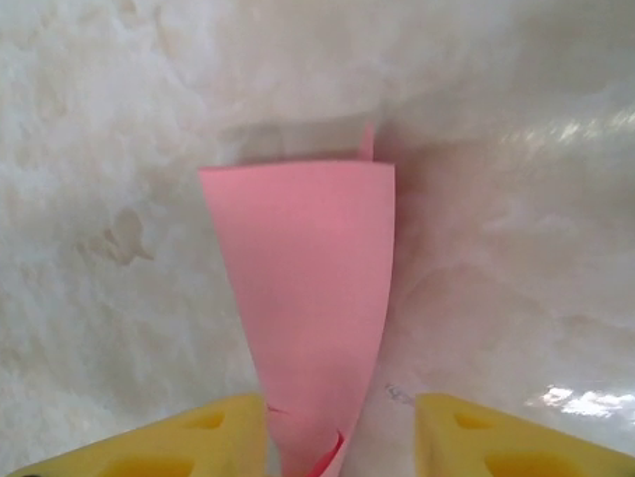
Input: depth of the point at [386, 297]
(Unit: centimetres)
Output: about 17.1 cm
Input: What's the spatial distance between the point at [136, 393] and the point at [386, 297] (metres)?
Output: about 0.192 m
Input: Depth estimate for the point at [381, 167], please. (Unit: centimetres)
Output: about 15.5 cm
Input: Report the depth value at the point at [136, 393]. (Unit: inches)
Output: about 12.1 in
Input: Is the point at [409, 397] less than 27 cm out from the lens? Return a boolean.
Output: true
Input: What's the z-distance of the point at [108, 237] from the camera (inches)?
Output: about 11.2 in
